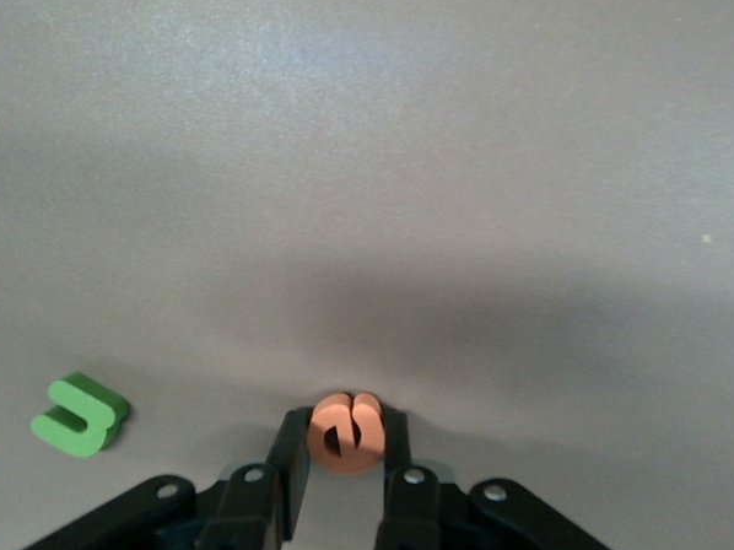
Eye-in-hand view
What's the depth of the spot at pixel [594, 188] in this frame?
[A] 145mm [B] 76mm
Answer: A
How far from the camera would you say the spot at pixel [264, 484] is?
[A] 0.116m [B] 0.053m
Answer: A
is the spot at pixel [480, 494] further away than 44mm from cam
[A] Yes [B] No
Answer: A
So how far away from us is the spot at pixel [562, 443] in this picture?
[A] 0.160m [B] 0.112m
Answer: A
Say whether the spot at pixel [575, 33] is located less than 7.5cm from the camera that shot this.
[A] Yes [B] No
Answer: B
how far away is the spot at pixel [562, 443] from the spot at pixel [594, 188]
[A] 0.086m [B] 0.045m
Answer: A
